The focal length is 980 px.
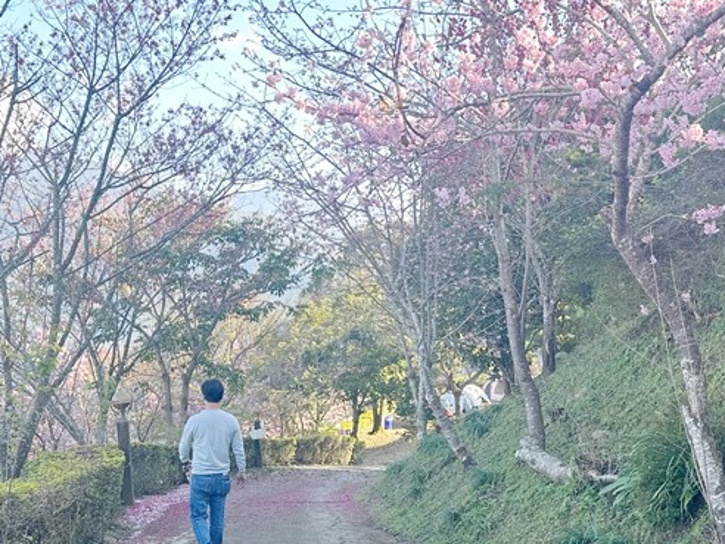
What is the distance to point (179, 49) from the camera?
9.91 meters

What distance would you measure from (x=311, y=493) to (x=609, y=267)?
901 cm

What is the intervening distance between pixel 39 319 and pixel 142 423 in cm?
1716

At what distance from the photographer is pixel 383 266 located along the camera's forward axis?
48.9ft

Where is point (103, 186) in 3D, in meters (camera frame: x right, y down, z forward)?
(-2.72, -0.90, 10.28)

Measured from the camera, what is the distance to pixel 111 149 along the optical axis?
10287 millimetres

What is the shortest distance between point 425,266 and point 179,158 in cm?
424

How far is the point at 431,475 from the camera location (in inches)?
571

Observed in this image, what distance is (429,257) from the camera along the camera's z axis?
14.2m

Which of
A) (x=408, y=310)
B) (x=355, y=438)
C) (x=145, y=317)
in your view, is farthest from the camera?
(x=355, y=438)

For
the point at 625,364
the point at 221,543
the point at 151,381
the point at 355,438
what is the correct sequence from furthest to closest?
the point at 355,438 → the point at 151,381 → the point at 625,364 → the point at 221,543

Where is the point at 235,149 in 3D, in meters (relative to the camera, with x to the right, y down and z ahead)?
(-1.55, -1.49, 11.88)

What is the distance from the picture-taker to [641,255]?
608 centimetres

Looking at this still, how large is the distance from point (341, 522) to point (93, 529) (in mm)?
4469

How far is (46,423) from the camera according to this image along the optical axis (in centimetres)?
1636

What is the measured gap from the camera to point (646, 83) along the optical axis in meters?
5.31

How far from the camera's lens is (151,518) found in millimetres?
14183

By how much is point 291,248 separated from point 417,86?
50.4 ft

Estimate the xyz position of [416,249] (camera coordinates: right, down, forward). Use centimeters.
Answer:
(80, -33, 1457)

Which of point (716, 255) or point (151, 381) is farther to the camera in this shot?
point (151, 381)

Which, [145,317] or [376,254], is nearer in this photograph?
[376,254]

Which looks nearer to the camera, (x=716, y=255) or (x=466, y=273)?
(x=716, y=255)

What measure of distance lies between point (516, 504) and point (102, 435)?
10.7m
